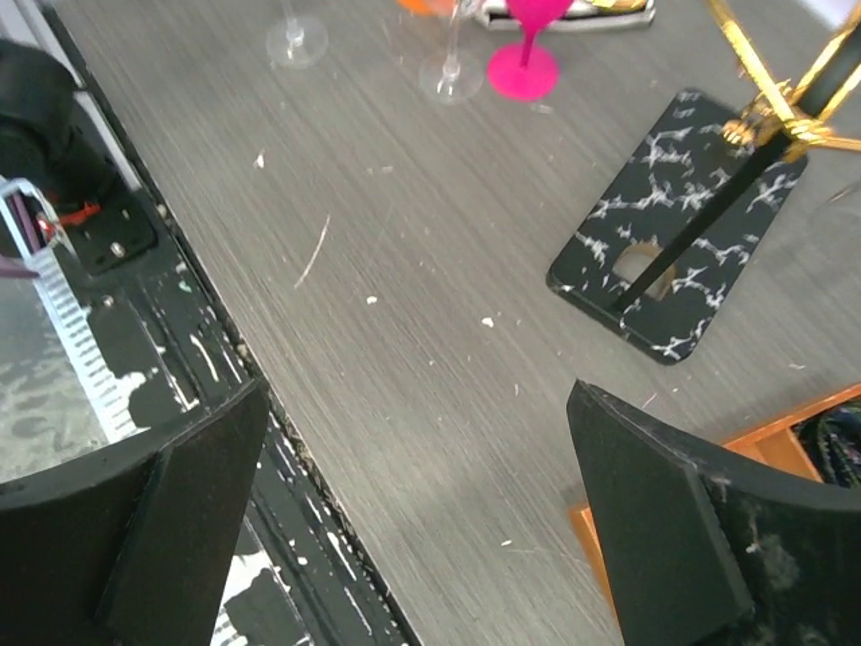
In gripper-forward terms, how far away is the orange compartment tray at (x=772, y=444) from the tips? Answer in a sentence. The axial distance from the jaws to the orange compartment tray at (x=772, y=444) is 11.3 cm.
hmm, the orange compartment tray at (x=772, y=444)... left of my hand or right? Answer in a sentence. The lateral correction needed for the orange compartment tray at (x=772, y=444) is to the right.
